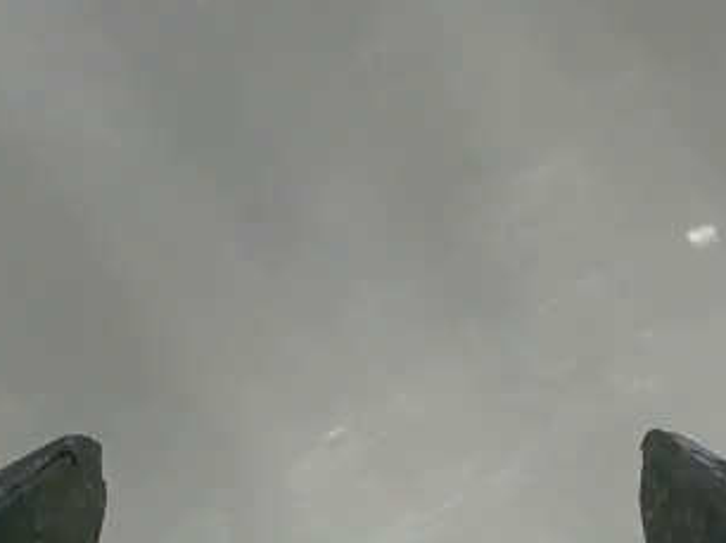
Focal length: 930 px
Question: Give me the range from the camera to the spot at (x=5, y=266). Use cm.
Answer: 25.1

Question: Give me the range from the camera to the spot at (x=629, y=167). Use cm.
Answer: 27.1

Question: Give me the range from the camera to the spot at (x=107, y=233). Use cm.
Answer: 25.3

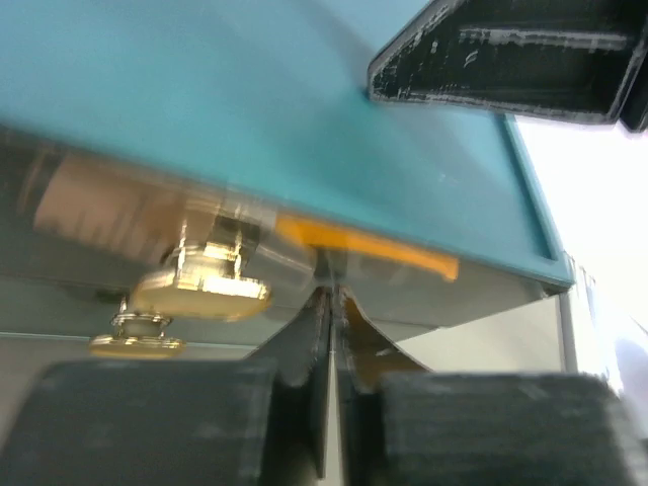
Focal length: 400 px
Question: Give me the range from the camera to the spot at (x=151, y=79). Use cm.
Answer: 8.9

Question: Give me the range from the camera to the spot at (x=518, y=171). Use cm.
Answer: 20.4

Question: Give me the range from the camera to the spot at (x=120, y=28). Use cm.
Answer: 8.9

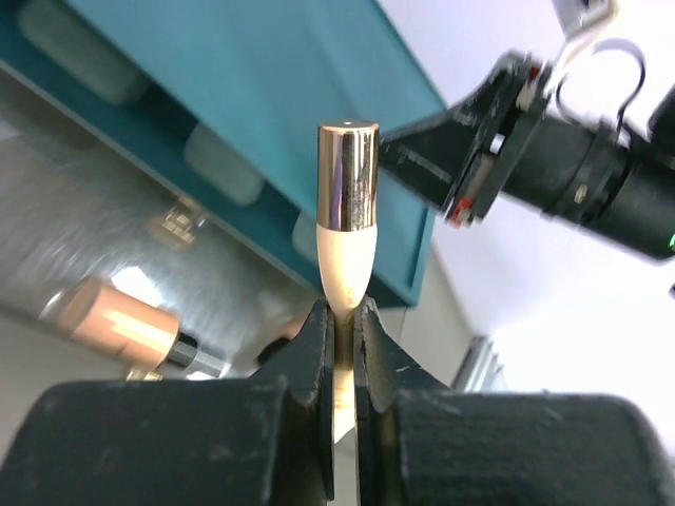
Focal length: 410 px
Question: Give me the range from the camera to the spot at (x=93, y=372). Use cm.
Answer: 29.7

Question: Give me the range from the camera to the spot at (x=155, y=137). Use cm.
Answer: 27.3

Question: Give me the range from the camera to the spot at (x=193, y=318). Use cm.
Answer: 36.0

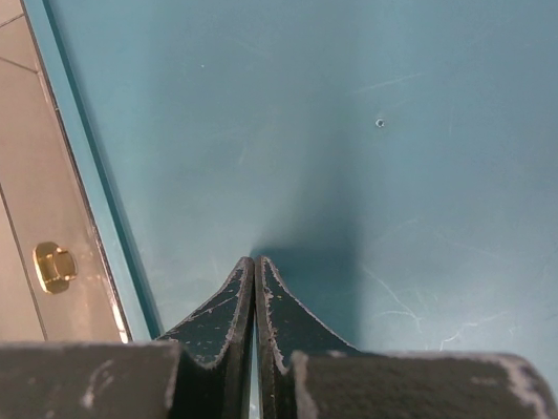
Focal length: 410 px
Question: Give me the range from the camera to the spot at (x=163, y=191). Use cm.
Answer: 15.2

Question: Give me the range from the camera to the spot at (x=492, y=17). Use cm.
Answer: 12.5

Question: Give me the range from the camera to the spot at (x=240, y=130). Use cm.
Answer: 14.2

